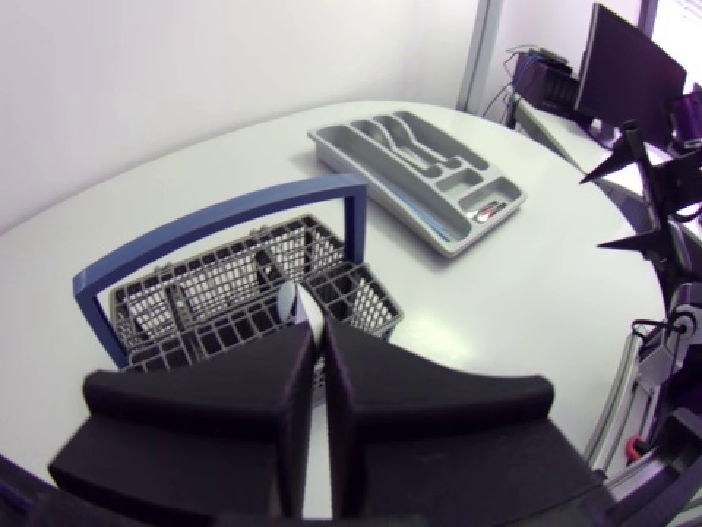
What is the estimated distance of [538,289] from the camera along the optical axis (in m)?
0.460

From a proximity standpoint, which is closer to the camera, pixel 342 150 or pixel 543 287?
pixel 543 287

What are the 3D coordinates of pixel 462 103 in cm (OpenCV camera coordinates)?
(37.1, -50.4, 93.5)

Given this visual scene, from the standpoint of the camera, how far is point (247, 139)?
2.168ft

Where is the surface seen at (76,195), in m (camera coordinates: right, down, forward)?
(-0.545, -0.127, 0.486)

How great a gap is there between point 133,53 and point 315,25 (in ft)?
1.428

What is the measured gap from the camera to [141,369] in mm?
201

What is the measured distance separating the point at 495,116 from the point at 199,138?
1409 millimetres

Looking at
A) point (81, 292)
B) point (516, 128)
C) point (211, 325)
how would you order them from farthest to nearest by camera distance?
1. point (516, 128)
2. point (211, 325)
3. point (81, 292)

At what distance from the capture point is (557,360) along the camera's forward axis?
0.377m

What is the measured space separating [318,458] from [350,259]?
19.6cm

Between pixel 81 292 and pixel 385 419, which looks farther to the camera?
pixel 81 292

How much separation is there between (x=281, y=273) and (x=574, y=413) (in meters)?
0.399

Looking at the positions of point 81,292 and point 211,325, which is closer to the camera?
point 81,292

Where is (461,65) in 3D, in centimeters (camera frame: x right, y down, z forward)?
(48.6, -81.7, 116.2)

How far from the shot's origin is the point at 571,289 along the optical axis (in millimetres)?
467

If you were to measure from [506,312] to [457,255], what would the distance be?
0.117 m

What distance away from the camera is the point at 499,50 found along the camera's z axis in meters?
1.189

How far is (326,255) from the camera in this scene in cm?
30.2

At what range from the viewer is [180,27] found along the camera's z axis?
0.448 metres

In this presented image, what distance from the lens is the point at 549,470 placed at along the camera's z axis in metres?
0.032

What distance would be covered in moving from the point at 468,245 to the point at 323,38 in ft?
2.050

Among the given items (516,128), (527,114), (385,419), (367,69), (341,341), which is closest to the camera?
(385,419)
